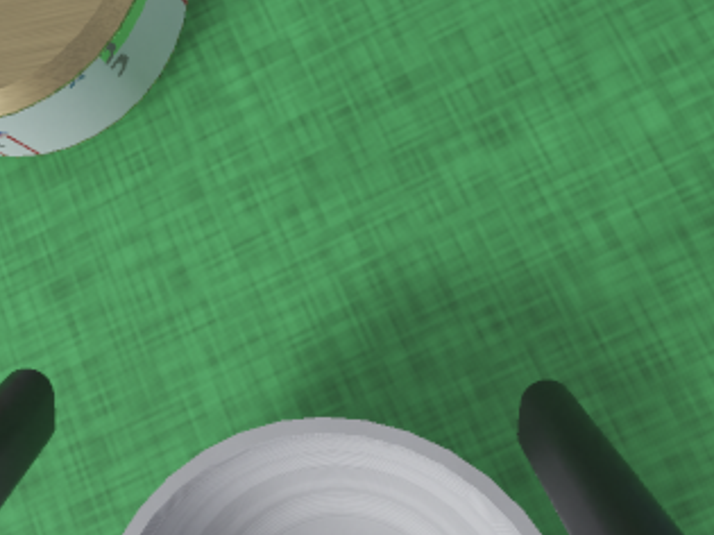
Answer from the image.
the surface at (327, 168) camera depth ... 19.4 cm
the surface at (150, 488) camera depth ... 18.8 cm
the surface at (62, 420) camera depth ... 19.3 cm
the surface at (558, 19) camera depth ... 19.3 cm
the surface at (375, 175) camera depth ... 19.3 cm
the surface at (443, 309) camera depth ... 18.6 cm
